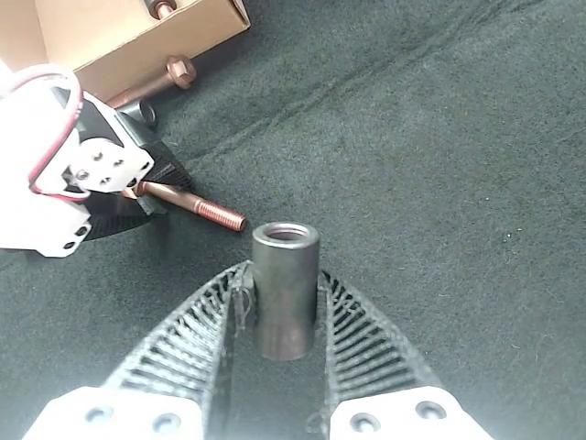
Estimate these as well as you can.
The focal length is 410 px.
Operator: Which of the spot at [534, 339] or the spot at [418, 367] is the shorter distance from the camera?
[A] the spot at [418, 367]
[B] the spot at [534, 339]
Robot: [A] the spot at [418, 367]
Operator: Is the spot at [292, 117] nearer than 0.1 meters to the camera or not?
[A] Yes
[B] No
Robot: [B] No
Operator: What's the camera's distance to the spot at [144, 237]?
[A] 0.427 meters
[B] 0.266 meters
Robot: [B] 0.266 meters
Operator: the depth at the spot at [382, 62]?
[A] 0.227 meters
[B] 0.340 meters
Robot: [A] 0.227 meters
